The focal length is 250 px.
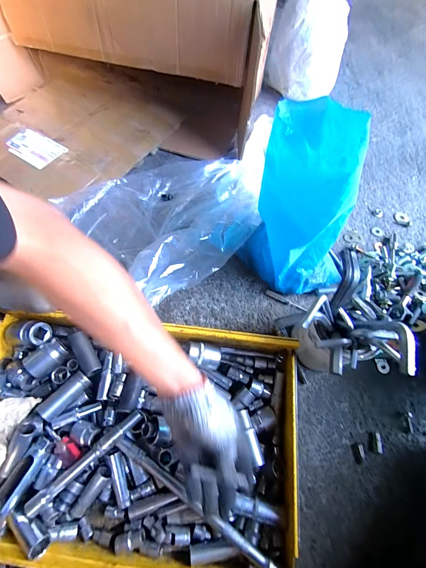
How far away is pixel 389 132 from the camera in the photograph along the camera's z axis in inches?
31.46

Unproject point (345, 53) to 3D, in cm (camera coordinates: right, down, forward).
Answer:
(50.4, -87.6, 96.7)

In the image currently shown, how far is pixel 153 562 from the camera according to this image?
1.150 feet

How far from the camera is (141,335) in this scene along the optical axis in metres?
0.275

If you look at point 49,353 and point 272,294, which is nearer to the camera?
point 49,353

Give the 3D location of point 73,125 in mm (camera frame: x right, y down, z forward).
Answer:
(-424, -480, 772)

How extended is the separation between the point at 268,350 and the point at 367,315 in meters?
0.175

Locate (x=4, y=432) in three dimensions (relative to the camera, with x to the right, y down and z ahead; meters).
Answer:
(-0.316, 0.225, 0.386)

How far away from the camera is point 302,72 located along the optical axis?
771 mm

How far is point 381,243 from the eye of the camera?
0.612m

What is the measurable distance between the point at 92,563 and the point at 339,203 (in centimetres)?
57.7

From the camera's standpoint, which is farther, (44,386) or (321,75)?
(321,75)

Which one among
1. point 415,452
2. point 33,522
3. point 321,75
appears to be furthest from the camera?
point 321,75

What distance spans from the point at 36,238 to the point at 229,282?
1.300 feet

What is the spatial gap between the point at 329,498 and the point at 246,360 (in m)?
0.245

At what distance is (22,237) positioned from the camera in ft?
0.693

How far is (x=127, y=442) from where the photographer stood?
0.396m

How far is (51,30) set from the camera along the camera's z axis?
71.8 cm

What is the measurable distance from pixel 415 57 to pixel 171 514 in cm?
162.2

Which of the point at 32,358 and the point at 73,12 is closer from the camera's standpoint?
the point at 32,358

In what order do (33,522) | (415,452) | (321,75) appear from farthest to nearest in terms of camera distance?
(321,75)
(415,452)
(33,522)

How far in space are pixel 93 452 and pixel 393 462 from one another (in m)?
0.484

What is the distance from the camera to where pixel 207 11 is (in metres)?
0.549
